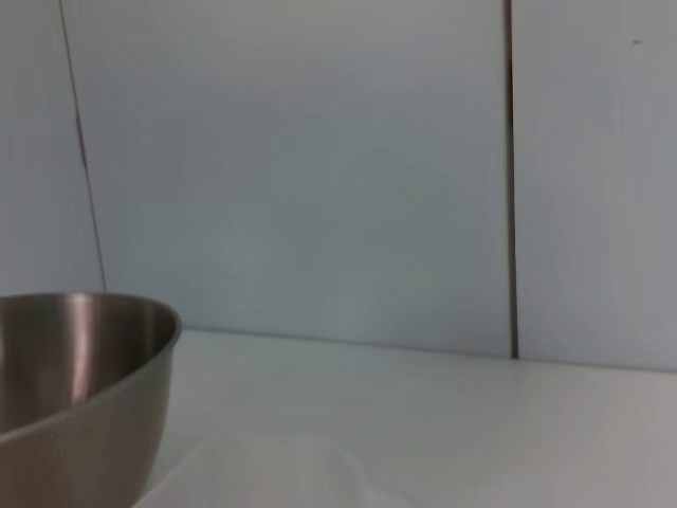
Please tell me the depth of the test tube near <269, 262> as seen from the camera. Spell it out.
No test tube in view
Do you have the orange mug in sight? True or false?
False
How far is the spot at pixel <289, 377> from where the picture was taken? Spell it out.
Forty-seven centimetres
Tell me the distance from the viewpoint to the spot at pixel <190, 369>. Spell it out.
Fifty centimetres
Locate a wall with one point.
<318, 159>
